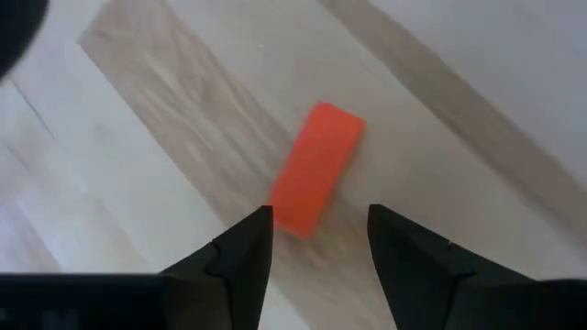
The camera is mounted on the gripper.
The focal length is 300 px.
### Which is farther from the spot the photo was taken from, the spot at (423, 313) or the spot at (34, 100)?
the spot at (34, 100)

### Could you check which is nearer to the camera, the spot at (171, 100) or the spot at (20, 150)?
the spot at (171, 100)

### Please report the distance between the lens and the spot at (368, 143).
112 millimetres

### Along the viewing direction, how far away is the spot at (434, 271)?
64 millimetres

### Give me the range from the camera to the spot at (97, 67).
144 millimetres

